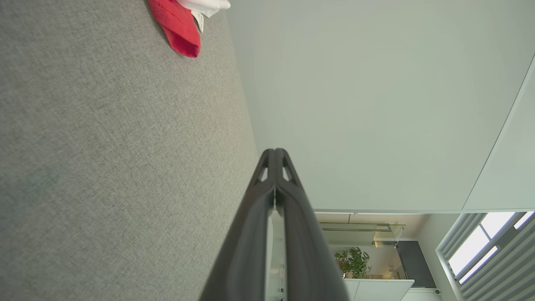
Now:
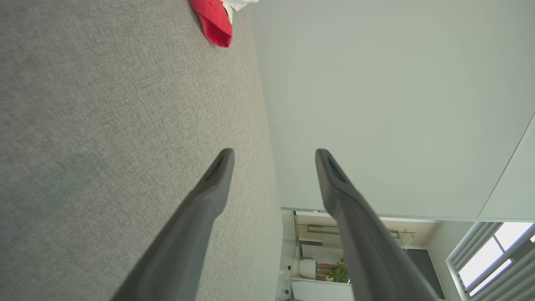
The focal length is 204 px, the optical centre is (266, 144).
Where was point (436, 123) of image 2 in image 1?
[417, 120]
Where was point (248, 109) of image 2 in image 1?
[226, 117]
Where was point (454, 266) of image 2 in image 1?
[444, 255]
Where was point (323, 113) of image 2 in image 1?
[308, 113]
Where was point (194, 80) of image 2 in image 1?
[160, 93]
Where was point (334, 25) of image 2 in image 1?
[314, 26]
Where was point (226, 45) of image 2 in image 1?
[195, 55]
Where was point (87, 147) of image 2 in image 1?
[39, 175]
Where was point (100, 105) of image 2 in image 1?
[51, 131]
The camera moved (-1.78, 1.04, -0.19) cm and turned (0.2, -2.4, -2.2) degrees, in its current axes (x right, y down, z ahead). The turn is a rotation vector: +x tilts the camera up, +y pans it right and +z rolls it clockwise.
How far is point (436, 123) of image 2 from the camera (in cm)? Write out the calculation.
In image 1: (417, 120)
Lens distortion: small
With the camera's turn undone = (417, 120) rotated by (-0.2, 2.4, 2.2) degrees = (431, 126)
Shift in x = 431 - 436 = -5 px, too small to triangulate
Depth by eye ≈ 65.1 cm
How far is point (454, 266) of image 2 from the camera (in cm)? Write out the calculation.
In image 1: (444, 255)
Lens distortion: too large to triangulate
Depth by eye ≈ 244.0 cm
